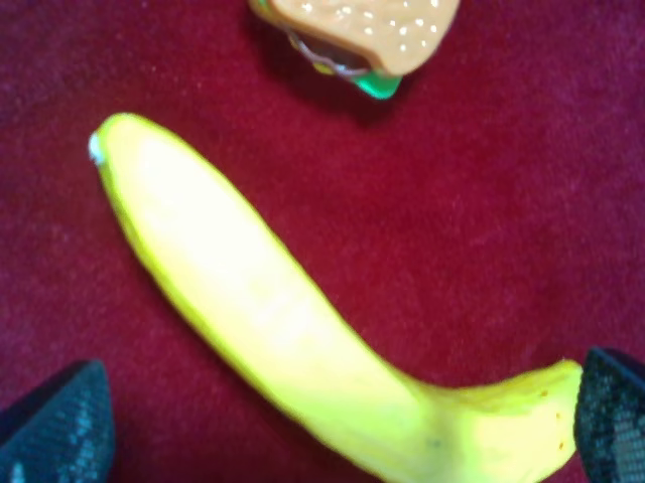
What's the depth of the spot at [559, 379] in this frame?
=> 8.6 inches.
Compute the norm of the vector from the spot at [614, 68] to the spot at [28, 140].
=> 7.8 inches.
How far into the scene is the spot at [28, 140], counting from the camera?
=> 6.6 inches.
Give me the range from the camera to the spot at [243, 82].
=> 7.3 inches.
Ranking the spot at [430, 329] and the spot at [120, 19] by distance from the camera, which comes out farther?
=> The spot at [430, 329].
